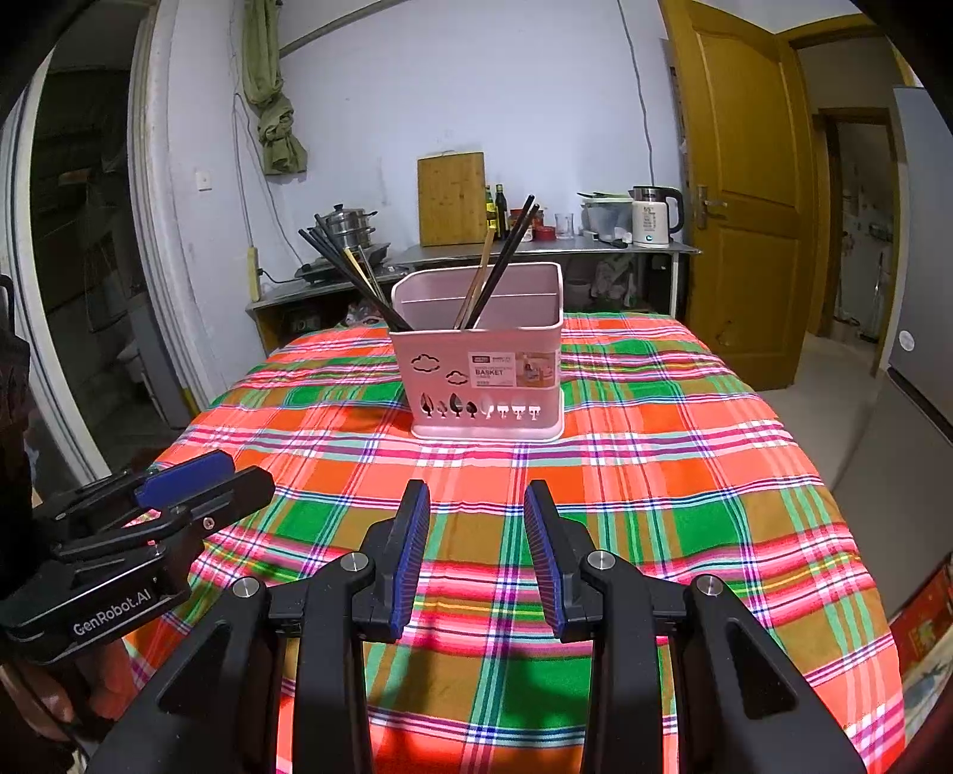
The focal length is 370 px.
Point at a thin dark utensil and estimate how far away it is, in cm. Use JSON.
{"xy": [528, 216], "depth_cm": 21.7}
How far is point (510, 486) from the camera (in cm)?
27.9
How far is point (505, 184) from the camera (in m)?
1.46
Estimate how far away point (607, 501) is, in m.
0.25
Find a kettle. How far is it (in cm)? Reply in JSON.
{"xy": [650, 208], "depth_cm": 107.2}
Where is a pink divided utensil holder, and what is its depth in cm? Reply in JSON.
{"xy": [488, 383], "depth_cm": 30.7}
